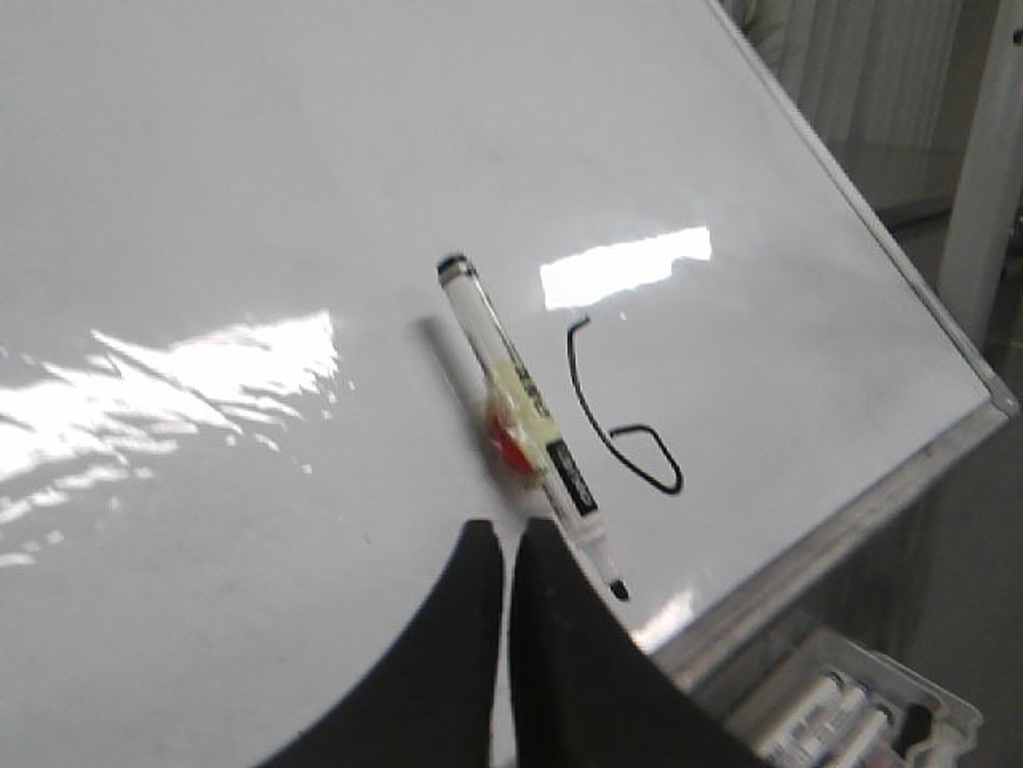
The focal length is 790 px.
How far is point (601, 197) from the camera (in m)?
0.43
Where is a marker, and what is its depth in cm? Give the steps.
Pixel: (520, 420)
Edge pixels: (438, 267), (609, 587)
Apparent size = √((609 − 438)² + (587 − 267)²) = 363 px
Physical size ≈ 13.7 cm
Distance = focal length × physical size / apparent size = 790 × 13.7 / 363 = 29.8 cm
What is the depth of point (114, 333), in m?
0.25
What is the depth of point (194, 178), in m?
0.29
